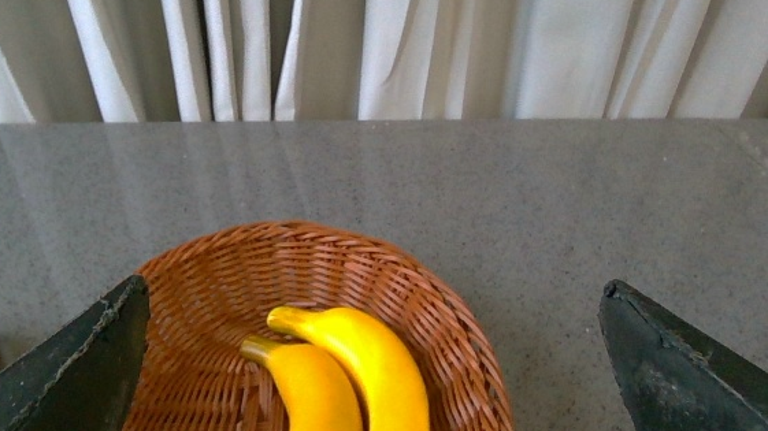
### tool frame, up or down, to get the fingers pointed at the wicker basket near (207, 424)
Go down.

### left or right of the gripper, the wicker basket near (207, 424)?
My answer: left.

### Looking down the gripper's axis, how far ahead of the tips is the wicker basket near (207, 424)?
Still 124 mm.

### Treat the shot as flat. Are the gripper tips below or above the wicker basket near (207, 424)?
In the shot, the gripper tips are above the wicker basket near (207, 424).

